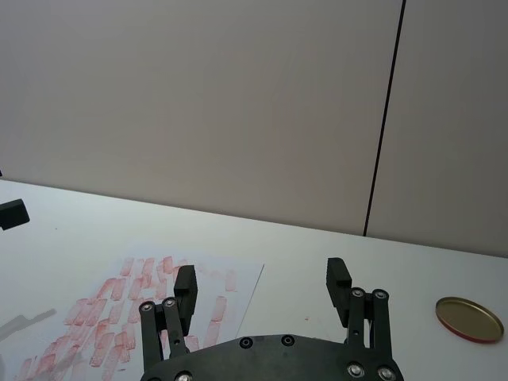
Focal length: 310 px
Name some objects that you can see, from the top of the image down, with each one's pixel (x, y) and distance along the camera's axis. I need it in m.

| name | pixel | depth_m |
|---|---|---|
| gold jar lid | [469, 320] | 0.364 |
| white paper sheet | [98, 337] | 0.332 |

